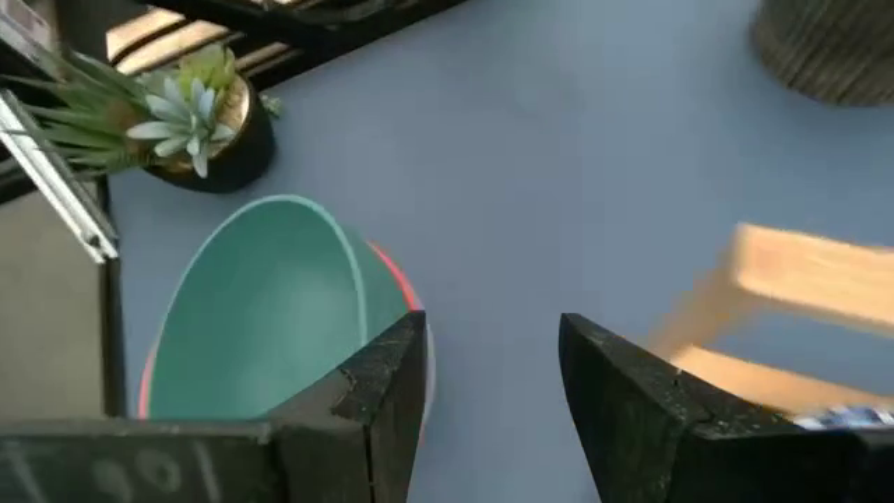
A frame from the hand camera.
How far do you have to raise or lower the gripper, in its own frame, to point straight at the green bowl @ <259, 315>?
It's 7.1 centimetres down in the gripper's frame.
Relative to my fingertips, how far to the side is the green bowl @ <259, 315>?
That's 12.1 centimetres to the left.
